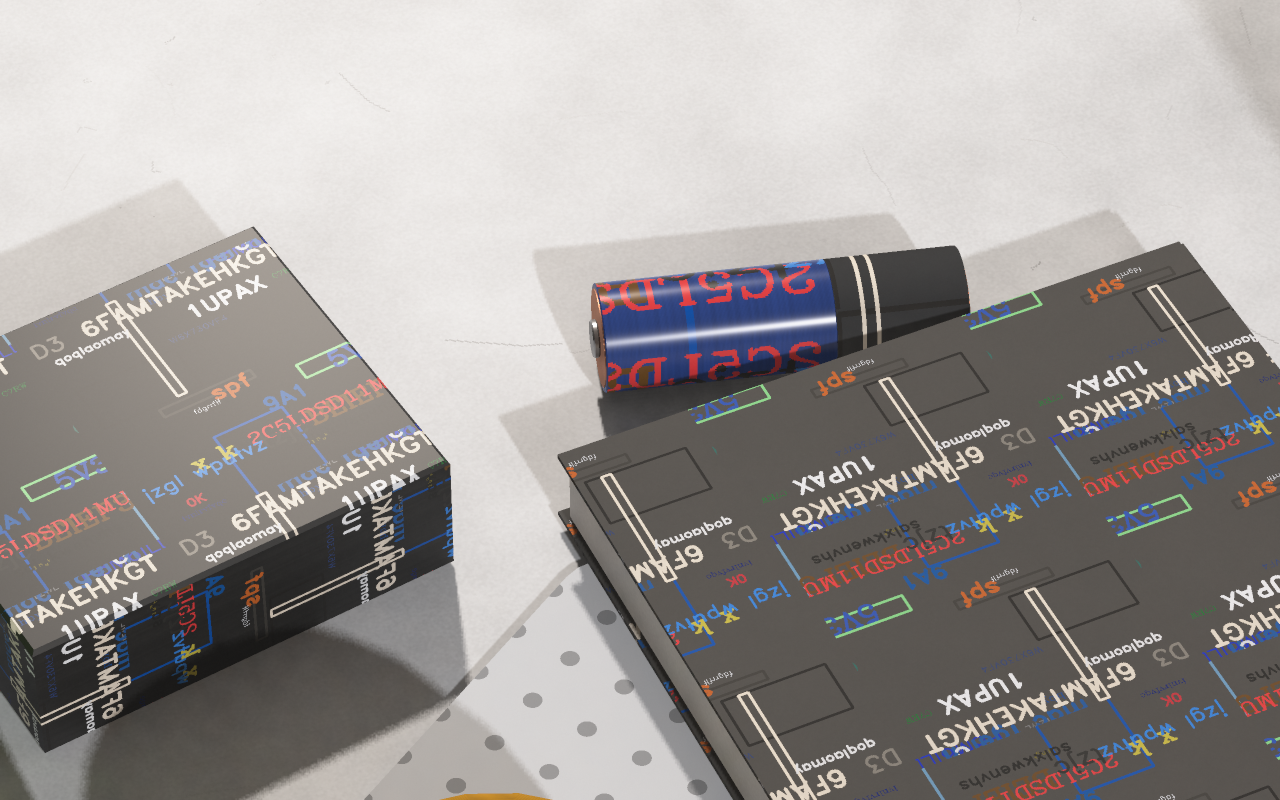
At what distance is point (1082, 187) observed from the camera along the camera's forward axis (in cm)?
98.0

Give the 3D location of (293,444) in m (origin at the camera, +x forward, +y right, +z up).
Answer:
(0.894, -0.063, -0.008)

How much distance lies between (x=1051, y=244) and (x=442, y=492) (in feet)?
0.477

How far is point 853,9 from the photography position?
1015 millimetres

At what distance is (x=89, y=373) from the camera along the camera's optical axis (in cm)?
90.6

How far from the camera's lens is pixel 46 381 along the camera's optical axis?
2.968ft

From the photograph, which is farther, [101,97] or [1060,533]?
[101,97]

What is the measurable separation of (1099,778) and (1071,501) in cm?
6.4

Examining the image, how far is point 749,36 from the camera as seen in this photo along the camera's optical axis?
1010 mm

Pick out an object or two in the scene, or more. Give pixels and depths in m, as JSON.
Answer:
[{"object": "battery", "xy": [767, 316], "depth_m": 0.930}]

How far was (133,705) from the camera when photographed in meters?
0.885

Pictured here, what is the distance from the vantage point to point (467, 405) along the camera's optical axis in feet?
3.081

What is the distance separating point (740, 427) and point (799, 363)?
30 millimetres

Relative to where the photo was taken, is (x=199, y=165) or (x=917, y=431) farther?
(x=199, y=165)

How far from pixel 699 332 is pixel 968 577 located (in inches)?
3.08

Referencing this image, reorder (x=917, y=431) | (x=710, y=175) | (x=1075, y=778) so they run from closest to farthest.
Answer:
(x=1075, y=778), (x=917, y=431), (x=710, y=175)

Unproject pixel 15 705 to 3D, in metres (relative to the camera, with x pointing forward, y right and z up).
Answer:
(0.885, -0.112, -0.055)

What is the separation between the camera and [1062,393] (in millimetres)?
916
